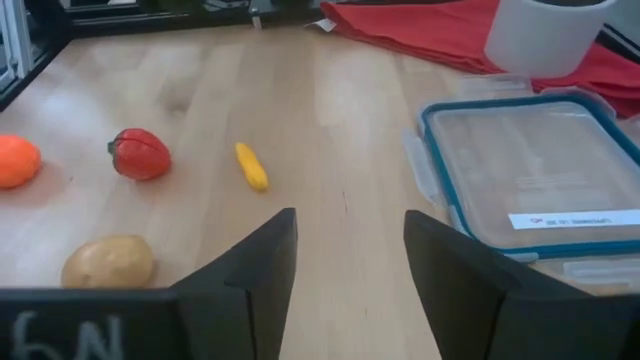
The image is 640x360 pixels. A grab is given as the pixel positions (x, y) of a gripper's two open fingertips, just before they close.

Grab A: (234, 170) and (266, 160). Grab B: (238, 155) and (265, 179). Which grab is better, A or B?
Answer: A

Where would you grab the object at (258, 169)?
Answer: [[231, 173], [269, 158]]

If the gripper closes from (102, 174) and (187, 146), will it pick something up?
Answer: Yes

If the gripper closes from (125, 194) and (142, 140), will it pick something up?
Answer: Yes

